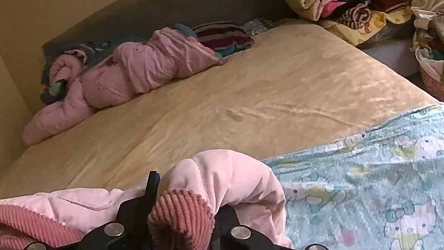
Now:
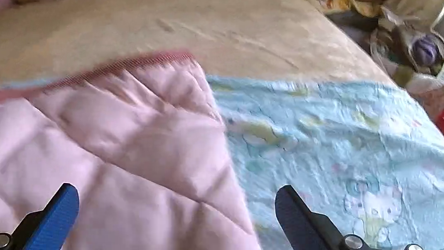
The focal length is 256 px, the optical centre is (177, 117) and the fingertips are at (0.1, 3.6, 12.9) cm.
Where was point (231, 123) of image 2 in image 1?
[295, 192]
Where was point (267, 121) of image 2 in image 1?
[322, 183]
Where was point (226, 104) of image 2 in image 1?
[291, 177]
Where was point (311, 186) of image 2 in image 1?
[358, 224]
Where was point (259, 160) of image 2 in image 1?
[319, 214]
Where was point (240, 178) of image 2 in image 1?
[306, 231]
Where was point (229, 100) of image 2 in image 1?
[293, 173]
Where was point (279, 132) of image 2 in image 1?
[331, 189]
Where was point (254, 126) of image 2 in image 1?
[312, 191]
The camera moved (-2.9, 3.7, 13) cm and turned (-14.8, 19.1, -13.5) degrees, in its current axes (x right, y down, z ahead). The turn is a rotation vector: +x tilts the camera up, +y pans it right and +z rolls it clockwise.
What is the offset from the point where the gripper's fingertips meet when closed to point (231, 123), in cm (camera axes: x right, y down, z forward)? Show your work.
Match in image 1: (295, 192)
Lens distortion: too large to triangulate
Depth by eye ≈ 31.6 cm
Right of the camera = (x - centre x) × depth / focal length = (231 - 177) × 31.6 / 256 = 6.7 cm
Down from the camera = (y - centre y) × depth / focal length = (123 - 117) × 31.6 / 256 = 0.7 cm
From the fingertips = (right, down, depth) - fingertips = (6.7, 0.7, 31.6) - (0.1, 3.6, 12.9) = (6.6, -2.9, 18.7) cm
Between the fingers? no
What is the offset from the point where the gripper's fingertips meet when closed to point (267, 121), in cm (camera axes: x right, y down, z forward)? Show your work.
Match in image 1: (322, 183)
Lens distortion: too large to triangulate
Depth by eye ≈ 32.0 cm
Right of the camera ≈ 11.8 cm
Down from the camera ≈ 0.4 cm
From the fingertips = (right, down, depth) - fingertips = (11.8, 0.4, 32.0) - (0.1, 3.6, 12.9) = (11.7, -3.2, 19.1) cm
Between the fingers? no
